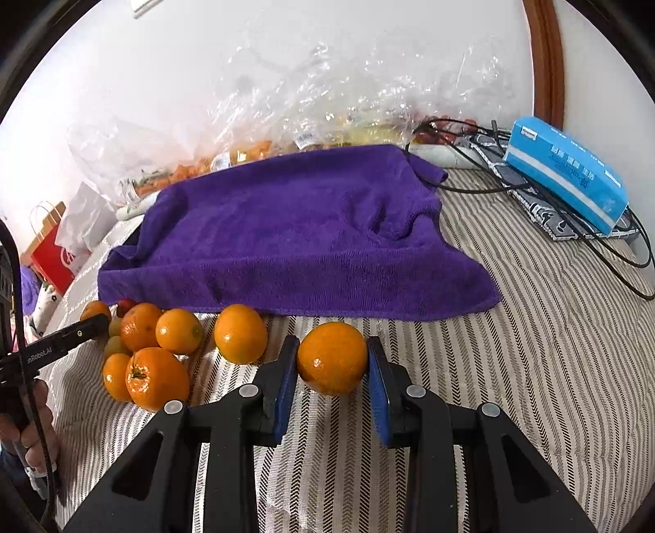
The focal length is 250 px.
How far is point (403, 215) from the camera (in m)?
0.177
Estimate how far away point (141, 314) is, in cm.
14.6
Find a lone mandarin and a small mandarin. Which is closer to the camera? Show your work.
Lone mandarin: at (240, 333), depth ≈ 13.0 cm
Small mandarin: at (331, 349), depth ≈ 9.8 cm
Compare the depths: 9.8 < 13.0
Answer: small mandarin
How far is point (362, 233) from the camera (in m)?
0.199
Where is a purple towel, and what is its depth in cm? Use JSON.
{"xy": [295, 229], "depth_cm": 22.6}
